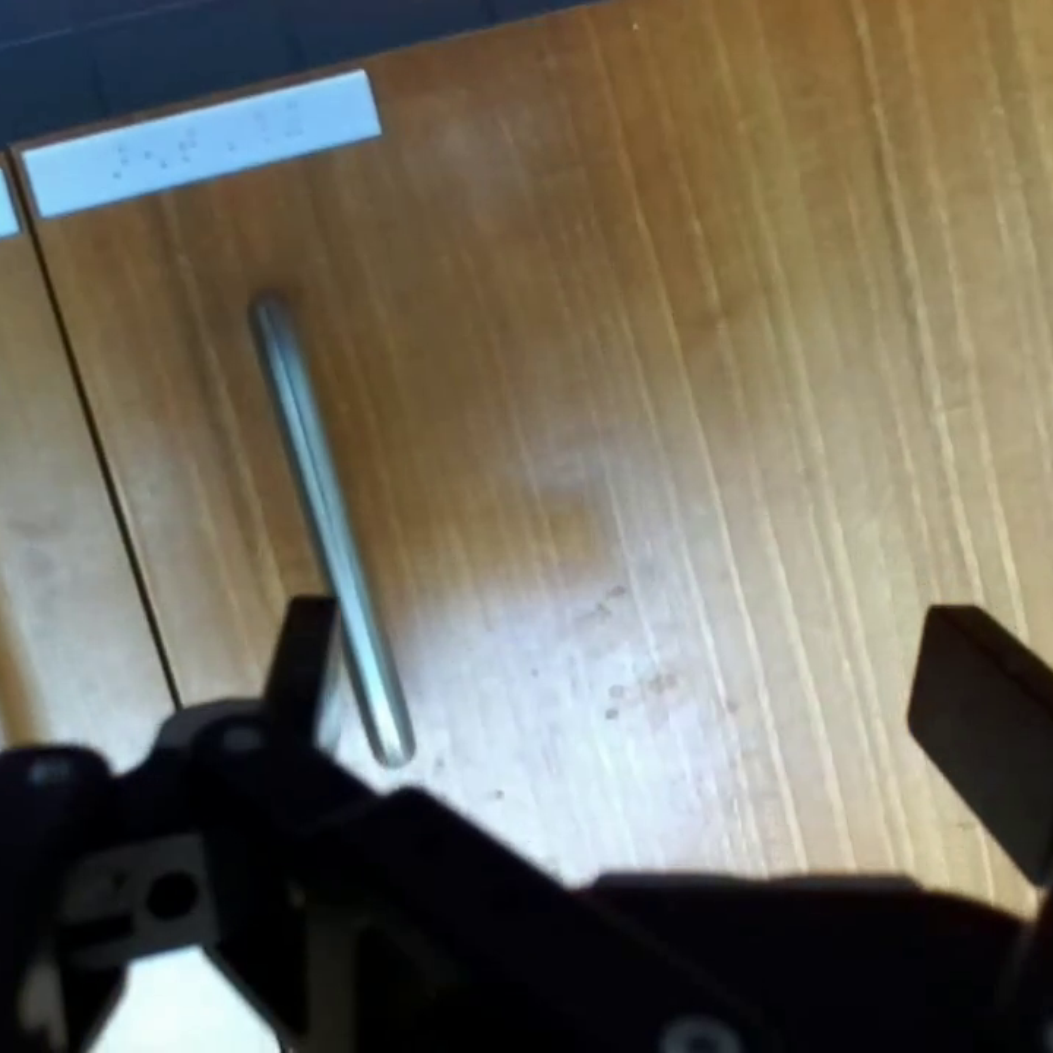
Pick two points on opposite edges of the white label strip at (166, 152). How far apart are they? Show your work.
Real size: about 7.6 cm
Edges: (32, 186), (374, 101)
Size in pixels = sqrt((374 - 32)^2 + (186 - 101)^2) = 352 px
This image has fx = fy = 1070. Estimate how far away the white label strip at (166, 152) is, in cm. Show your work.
Depth = focal length * real size / size in pixels = 1070 * 7.6 / 352 = 23.1 cm
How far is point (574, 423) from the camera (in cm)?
24.4
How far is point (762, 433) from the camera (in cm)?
24.8
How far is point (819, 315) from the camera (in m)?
0.25
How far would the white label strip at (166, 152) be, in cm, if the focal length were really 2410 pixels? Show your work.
Depth = focal length * real size / size in pixels = 2410 * 7.6 / 352 = 52.0 cm
